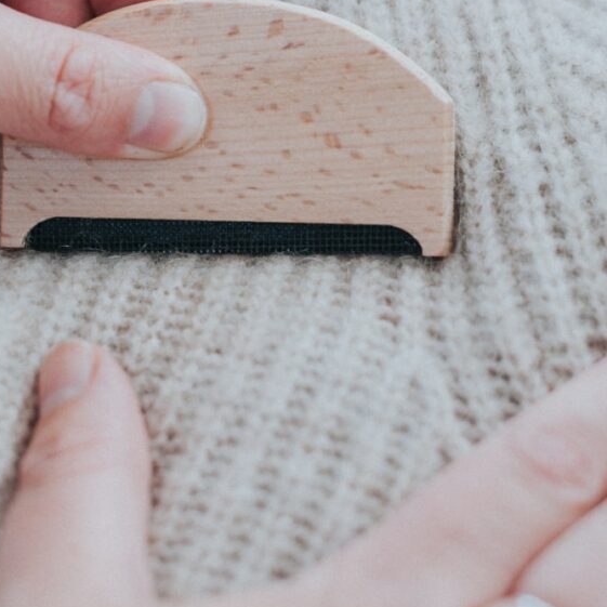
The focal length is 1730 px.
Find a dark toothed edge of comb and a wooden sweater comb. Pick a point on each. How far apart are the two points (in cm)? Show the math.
Dark toothed edge of comb: at (211, 238), depth ≈ 33.0 cm
Wooden sweater comb: at (258, 148), depth ≈ 32.2 cm
Offset in the image plane ≈ 1.9 cm
Depth offset = 33.0 − 32.2 = 0.8 cm
Straight-line distance = √(offset in the image plane² + depth offset²) = √(1.9² + 0.8²) = 2.1 cm
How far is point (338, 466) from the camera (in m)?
0.294
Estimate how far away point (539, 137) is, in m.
0.329
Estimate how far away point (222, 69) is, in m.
0.322
